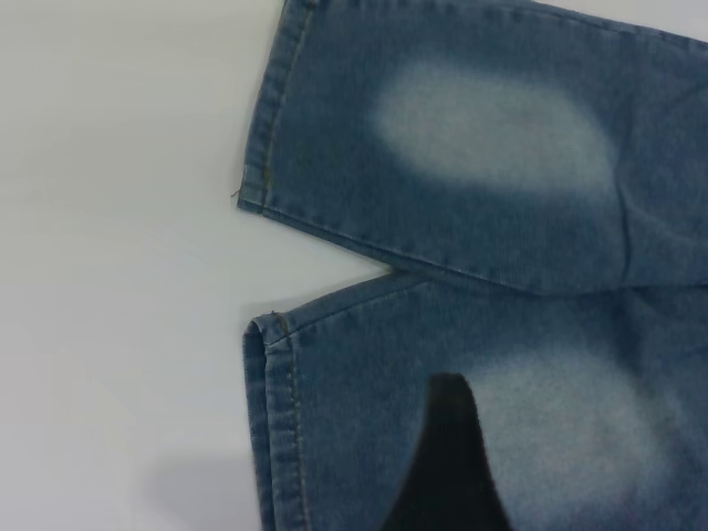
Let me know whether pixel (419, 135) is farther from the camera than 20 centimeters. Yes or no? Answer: yes
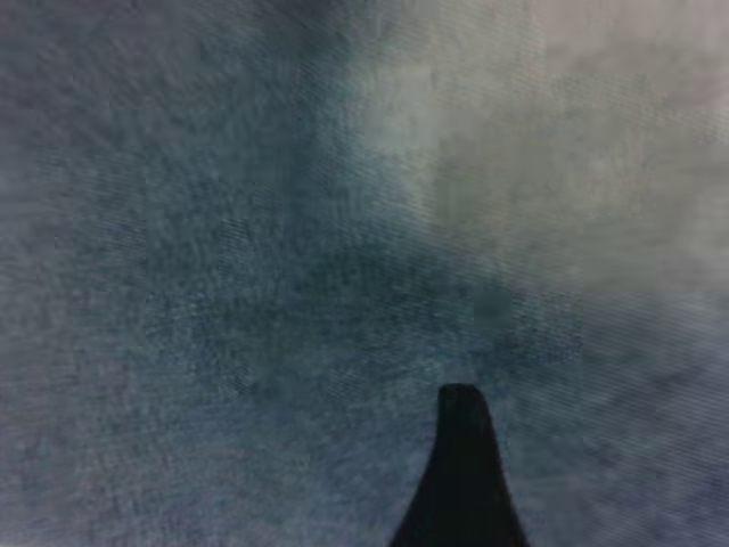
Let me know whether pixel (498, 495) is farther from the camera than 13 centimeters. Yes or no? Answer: no
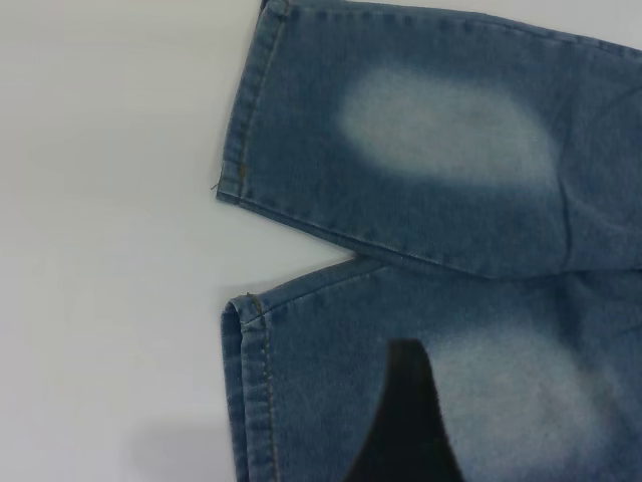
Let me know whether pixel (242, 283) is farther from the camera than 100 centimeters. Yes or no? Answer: no
